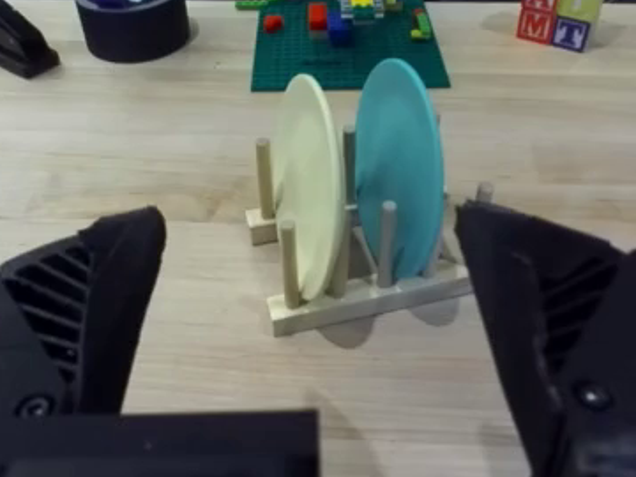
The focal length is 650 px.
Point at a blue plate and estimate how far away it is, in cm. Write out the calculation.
Position in the image: (398, 152)
Edge pixels: (400, 60), (400, 278)
Span in the image = 278 - 60 = 218 px
Physical span ~ 11.1 cm
Depth = focal length * physical span / span in the image = 650 * 11.1 / 218 = 33.1 cm
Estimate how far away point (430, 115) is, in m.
0.29
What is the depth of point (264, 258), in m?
0.38
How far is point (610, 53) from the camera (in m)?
0.55
